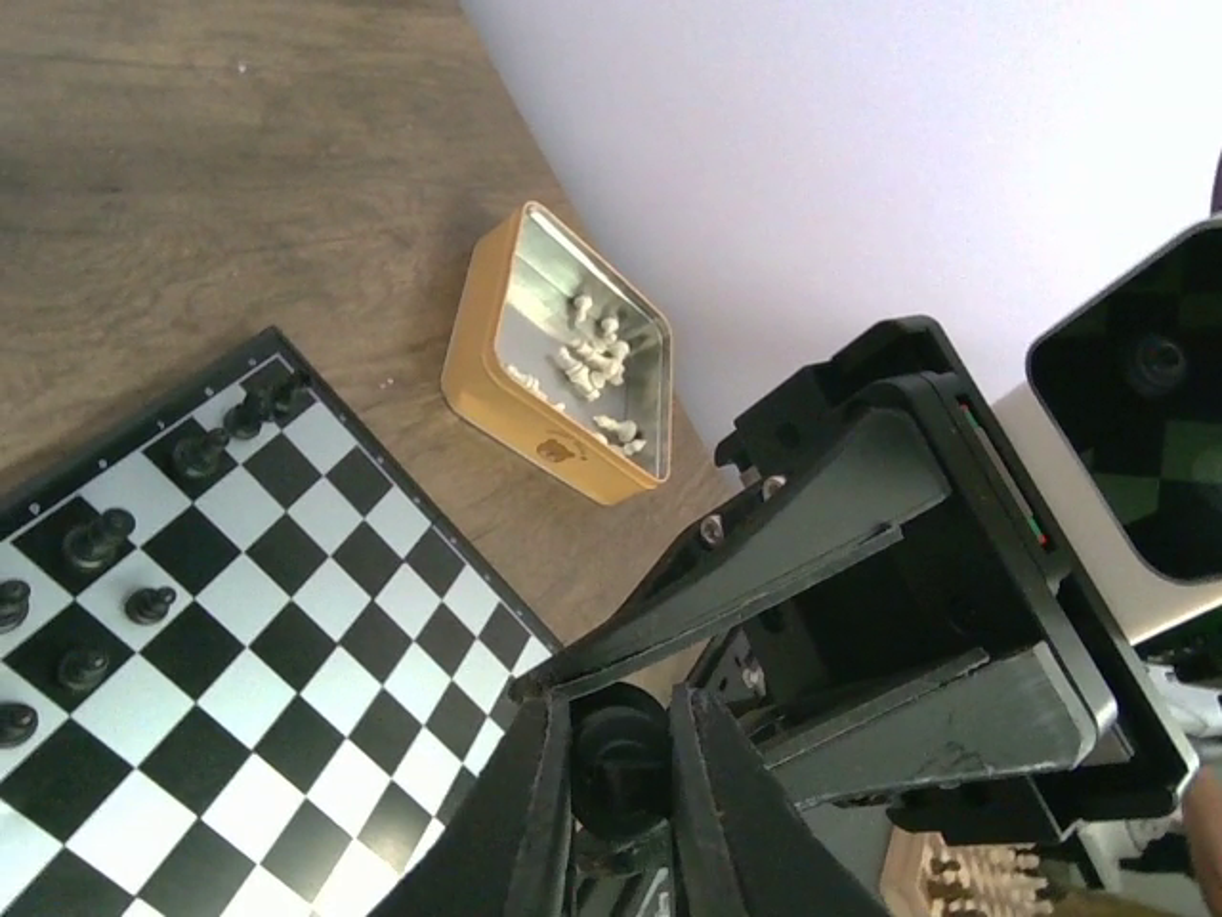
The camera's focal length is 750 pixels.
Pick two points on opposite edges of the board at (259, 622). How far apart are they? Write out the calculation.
Real size ≈ 27.0 cm
Edge pixels: (21, 622), (541, 622)
Apparent size = 541 − 21 = 520 px
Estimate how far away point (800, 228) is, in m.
0.711
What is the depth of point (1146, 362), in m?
0.100
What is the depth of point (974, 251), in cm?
65.4
